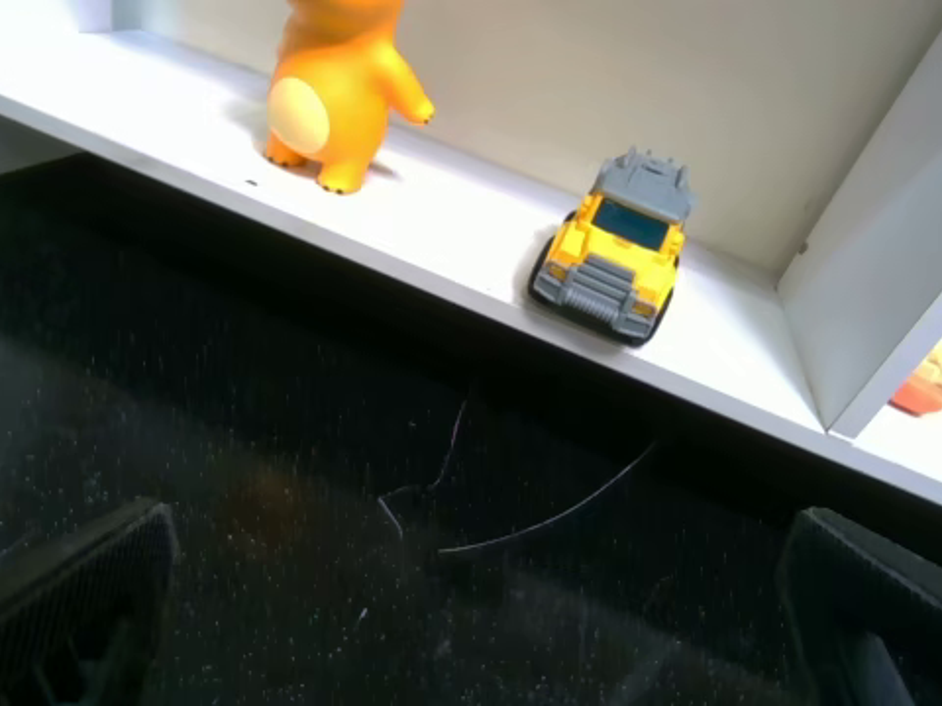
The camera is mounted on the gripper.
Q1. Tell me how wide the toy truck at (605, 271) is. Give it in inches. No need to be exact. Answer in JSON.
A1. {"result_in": 2}

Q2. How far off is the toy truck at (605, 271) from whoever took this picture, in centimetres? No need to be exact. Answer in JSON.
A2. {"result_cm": 28}

